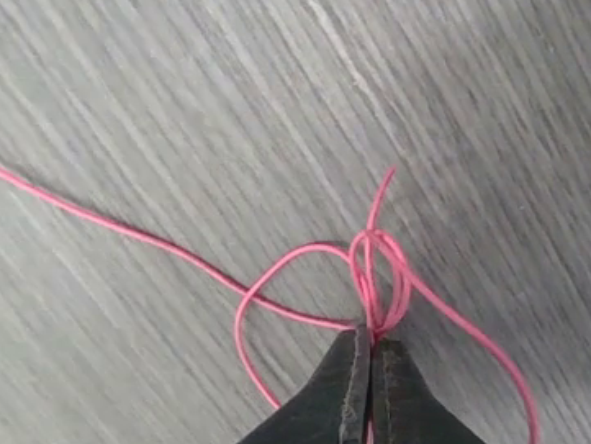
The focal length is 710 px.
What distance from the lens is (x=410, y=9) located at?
0.418ft

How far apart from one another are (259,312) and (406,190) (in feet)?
0.147

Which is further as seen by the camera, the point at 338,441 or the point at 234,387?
the point at 234,387

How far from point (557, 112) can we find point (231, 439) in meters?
0.110

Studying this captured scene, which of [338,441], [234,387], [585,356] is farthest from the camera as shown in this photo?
[234,387]

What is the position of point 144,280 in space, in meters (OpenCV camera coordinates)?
(-0.034, 0.014, 0.165)

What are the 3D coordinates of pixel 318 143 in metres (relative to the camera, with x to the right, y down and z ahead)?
(0.005, -0.015, 0.142)

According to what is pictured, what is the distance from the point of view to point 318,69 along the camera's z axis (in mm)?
136

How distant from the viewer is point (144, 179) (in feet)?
0.511

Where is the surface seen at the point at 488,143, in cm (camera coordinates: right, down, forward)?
(3.7, -1.5, 13.2)

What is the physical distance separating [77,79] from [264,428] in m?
0.090

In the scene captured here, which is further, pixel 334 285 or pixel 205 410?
pixel 205 410

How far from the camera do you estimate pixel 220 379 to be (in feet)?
0.557

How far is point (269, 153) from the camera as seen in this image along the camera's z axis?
0.145 meters

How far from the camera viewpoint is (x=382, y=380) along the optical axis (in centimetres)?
11.1

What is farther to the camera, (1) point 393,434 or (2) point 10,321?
(2) point 10,321

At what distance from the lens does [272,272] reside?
0.155 m

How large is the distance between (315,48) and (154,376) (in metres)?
0.089

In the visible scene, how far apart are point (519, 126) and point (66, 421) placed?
0.137m

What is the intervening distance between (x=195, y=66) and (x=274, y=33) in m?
0.018

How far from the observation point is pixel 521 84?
12.6cm

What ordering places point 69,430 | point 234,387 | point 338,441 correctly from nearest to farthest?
point 338,441 < point 234,387 < point 69,430

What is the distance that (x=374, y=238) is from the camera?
14.5 cm
